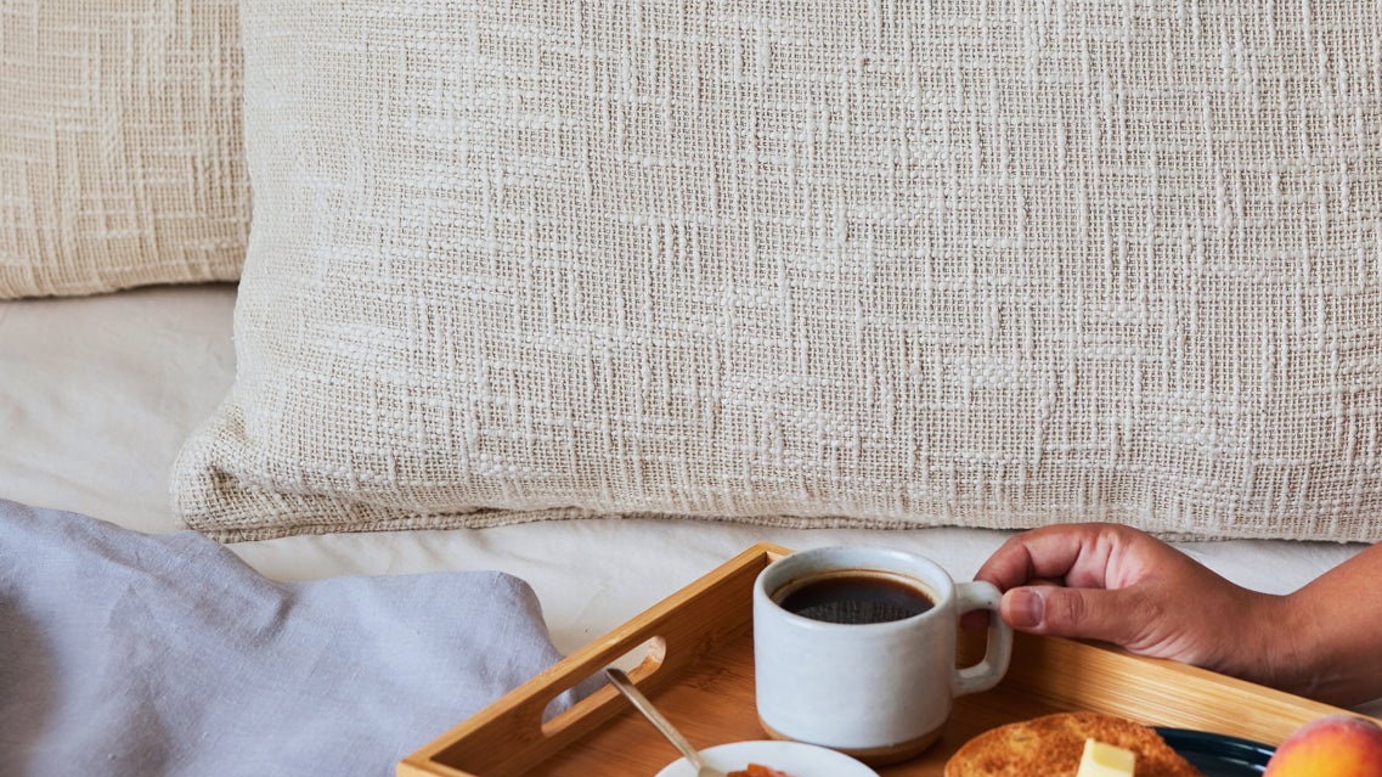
Hey, which is nearer the camera, the point at x=806, y=670 or the bed pillow at x=917, y=108? Answer: point at x=806, y=670
I'm checking: the white ceramic mug at x=868, y=656 further than 2 feet from the camera? (yes/no) Answer: Yes.
At what distance from the camera does the small white dish appear, in feet? Number only. Answer: 4.3
Please report the distance between the lens and the point at x=673, y=466. Measure in feet. Number only. Answer: 5.3
